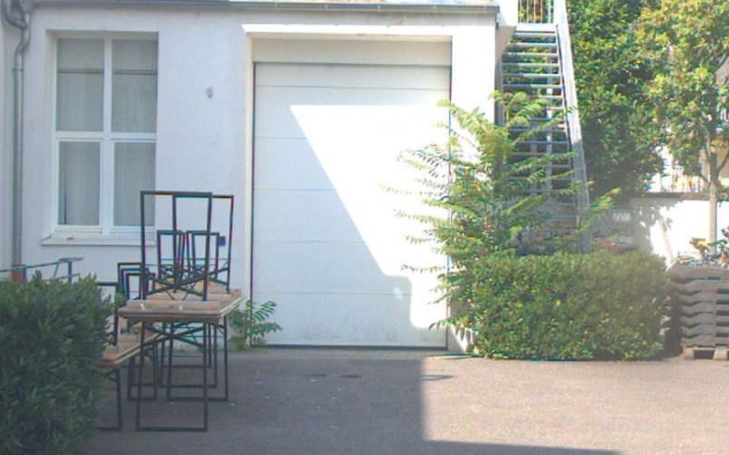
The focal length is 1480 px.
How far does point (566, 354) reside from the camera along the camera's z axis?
15639 mm

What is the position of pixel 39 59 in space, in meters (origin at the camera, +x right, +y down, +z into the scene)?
(-3.82, -1.90, 17.80)

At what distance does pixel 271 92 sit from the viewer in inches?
725

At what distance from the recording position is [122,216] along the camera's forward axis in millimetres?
18521

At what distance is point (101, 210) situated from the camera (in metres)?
18.2

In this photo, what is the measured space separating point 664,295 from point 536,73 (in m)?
12.9

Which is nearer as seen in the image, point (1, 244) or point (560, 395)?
point (560, 395)

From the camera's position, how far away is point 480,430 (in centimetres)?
1033

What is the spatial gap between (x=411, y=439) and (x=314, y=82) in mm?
9168

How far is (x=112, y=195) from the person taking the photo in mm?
18155

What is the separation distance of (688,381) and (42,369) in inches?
304

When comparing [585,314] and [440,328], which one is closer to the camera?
[585,314]

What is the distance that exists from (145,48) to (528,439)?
9.82 meters

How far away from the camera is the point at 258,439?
32.1 feet

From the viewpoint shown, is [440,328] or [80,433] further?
[440,328]

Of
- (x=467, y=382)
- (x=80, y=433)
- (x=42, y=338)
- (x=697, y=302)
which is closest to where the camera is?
(x=42, y=338)

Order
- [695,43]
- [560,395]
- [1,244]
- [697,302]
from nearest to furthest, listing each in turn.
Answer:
1. [560,395]
2. [697,302]
3. [1,244]
4. [695,43]

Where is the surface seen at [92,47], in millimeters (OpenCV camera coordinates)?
(-3302, -2110, 18350)

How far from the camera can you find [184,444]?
9.55 metres

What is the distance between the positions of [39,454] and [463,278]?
30.9 ft

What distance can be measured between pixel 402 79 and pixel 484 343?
3694 millimetres

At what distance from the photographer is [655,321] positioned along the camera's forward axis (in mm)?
15766

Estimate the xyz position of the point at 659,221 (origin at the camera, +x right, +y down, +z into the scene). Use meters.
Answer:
(5.81, -0.11, 28.81)
